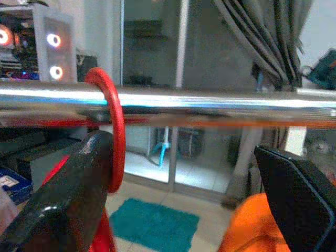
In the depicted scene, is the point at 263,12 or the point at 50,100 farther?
the point at 263,12

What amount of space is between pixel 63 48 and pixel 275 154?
1073 millimetres

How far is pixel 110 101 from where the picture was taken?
90 millimetres

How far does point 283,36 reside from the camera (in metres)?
0.97

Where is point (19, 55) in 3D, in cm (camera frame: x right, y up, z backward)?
(-68.8, 32.0, -97.6)

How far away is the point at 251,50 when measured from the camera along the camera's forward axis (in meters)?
1.05

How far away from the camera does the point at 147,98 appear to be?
0.11m

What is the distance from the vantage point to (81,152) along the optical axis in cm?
7.4

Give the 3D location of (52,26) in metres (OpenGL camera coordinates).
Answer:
(-0.494, 0.419, -0.898)

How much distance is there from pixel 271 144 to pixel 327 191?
102.4 centimetres

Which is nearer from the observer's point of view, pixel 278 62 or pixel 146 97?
pixel 146 97

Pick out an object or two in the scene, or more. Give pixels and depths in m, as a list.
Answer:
- polished metal rail [210, 100]: 0.120 m

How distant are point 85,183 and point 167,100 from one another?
6.3cm

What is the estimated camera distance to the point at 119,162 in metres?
0.09

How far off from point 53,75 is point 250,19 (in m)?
0.95

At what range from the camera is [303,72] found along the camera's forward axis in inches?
39.89

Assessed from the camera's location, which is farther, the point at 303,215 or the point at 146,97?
the point at 146,97

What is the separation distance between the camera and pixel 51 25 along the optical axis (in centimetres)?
89.5
